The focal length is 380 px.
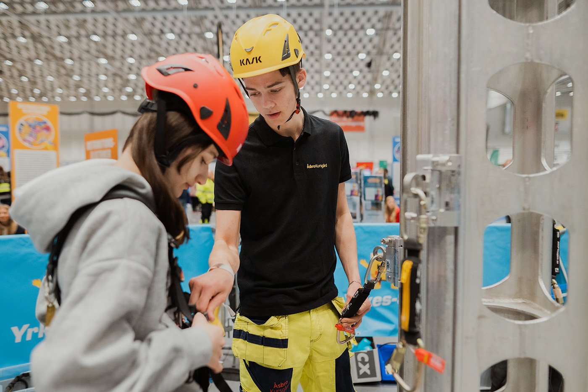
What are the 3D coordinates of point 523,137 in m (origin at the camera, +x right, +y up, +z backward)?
(0.59, 0.15, -0.98)

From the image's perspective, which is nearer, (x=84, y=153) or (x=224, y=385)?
(x=224, y=385)

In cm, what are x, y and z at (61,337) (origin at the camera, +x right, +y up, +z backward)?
(-41, -25, -68)

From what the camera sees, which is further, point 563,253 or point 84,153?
point 84,153

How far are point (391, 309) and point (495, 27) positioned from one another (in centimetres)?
320

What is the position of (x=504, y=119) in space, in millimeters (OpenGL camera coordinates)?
(8302, 3030, -15109)

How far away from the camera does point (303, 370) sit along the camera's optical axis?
162cm

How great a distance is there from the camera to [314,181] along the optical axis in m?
1.58

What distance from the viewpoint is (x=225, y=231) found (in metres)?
1.51

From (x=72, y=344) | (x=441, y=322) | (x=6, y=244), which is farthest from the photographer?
(x=6, y=244)

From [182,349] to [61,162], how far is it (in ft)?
58.0

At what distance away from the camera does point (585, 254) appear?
83 centimetres

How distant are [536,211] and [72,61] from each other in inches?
553

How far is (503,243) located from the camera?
11.2 feet

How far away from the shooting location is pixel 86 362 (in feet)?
2.20

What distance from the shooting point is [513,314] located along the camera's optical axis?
103 centimetres

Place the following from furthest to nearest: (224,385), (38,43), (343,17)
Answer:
(38,43)
(343,17)
(224,385)

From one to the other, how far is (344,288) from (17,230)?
3978 millimetres

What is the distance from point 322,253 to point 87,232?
99cm

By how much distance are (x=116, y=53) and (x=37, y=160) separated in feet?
23.3

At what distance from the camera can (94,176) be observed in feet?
2.73

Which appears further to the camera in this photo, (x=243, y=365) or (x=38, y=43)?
(x=38, y=43)

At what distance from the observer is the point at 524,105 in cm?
97
